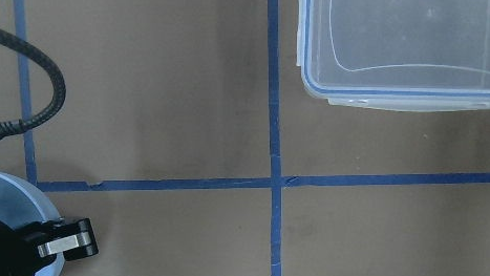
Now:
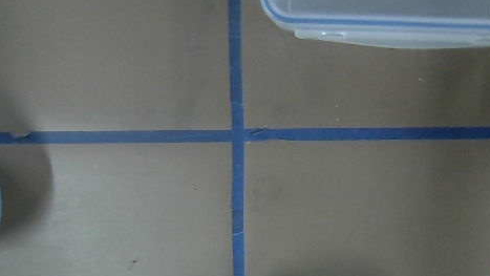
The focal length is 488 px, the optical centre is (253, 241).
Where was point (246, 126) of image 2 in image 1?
[283, 174]
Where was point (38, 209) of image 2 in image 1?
[106, 246]
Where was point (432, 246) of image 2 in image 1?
[441, 272]
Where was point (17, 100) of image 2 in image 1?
[93, 155]
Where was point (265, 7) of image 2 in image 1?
[305, 81]
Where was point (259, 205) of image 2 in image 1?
[294, 239]
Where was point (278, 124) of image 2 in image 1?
[309, 172]
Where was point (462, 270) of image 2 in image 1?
out of view
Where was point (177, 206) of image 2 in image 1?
[225, 241]
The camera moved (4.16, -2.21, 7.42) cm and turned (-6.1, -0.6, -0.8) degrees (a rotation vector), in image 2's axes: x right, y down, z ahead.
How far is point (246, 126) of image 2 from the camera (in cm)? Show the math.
Match in image 1: (283, 174)
Lens distortion: small
With the camera's turn undone = (283, 174) rotated by (6.1, 0.6, 0.8) degrees = (290, 120)
Shift in x = 290 - 246 = 44 px
Pixels from centre = 290 - 253 = 37 px
Depth = (focal length · move right - pixels from centre · move ahead) / shift = (488 · 4.16 - 37 · 7.42) / 44 = (2030.08 - 274.54) / 44 = 1755.54 / 44 = 39.9 cm
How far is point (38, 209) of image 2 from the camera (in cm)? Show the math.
Match in image 1: (106, 246)
Lens distortion: small
With the camera's turn undone = (106, 246) rotated by (6.1, 0.6, 0.8) degrees = (111, 192)
Shift in x = 111 - 38 = 73 px
Pixels from centre = 111 - 253 = -142 px
Depth = (focal length · move right - pixels from centre · move ahead) / shift = (488 · 4.16 - (-142) · 7.42) / 73 = (2030.08 - (-1053.64)) / 73 = 3083.72 / 73 = 42.2 cm
